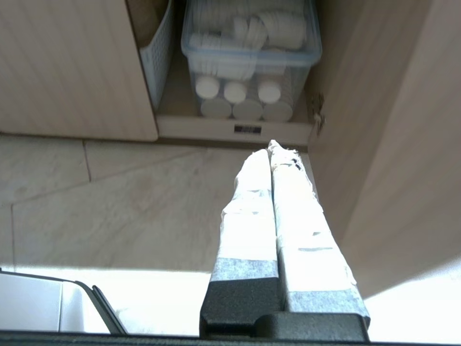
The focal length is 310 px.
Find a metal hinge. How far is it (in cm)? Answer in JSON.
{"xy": [317, 100], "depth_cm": 76.7}
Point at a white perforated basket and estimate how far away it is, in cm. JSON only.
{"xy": [157, 53], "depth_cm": 73.6}
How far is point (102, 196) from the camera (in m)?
0.788
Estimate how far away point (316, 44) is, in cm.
67.5
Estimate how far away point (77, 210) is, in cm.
76.3
